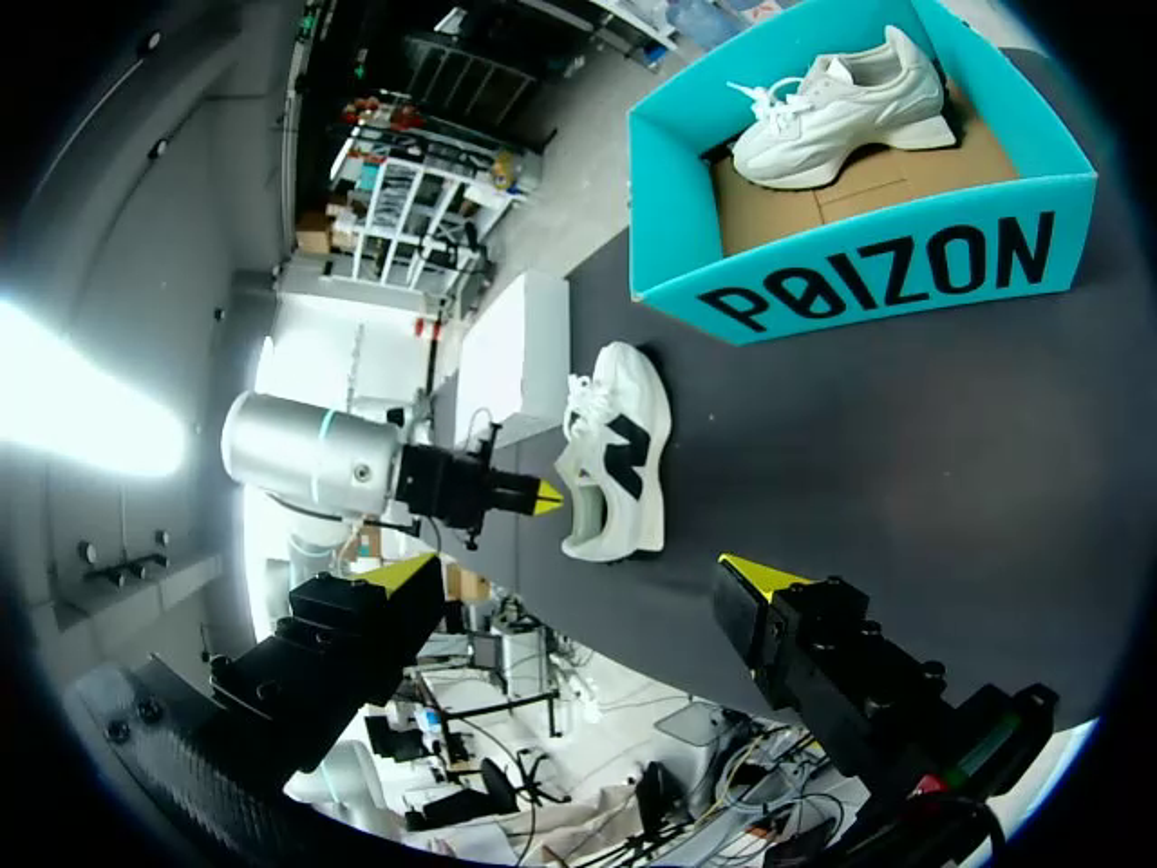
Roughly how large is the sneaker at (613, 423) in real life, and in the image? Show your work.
Real size ≈ 28.5 cm
Opposite edges: (605, 562), (619, 341)
Apparent size = √((619 − 605)² + (562 − 341)²) = 221 px
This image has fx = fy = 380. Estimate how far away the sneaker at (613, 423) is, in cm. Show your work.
Distance from the camera = focal length × real size ÷ apparent size = 380 × 28.5 ÷ 221 = 49.0 cm
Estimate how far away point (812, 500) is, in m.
0.312
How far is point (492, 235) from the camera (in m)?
3.757
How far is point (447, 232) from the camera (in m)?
3.832
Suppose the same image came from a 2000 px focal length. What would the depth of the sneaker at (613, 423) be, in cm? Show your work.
Distance from the camera = focal length × real size ÷ apparent size = 2000 × 28.5 ÷ 221 = 257.9 cm
